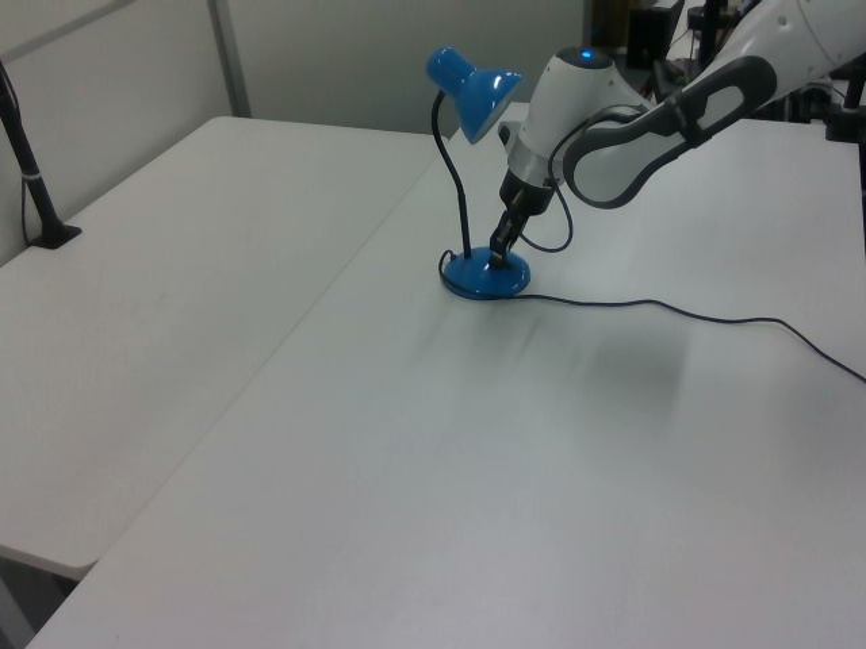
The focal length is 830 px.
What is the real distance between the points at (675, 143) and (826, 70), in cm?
17.1
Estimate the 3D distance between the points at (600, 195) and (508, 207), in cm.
19.8
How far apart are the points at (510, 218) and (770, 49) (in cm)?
40.7
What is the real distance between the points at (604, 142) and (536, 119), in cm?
13.1
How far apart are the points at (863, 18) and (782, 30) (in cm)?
7.6
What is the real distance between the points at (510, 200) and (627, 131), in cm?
23.7
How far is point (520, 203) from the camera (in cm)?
114.6
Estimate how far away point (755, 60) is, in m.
0.88
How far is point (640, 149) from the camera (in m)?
0.95
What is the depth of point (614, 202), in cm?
99.3
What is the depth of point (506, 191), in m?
1.15
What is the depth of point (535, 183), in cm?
111.2
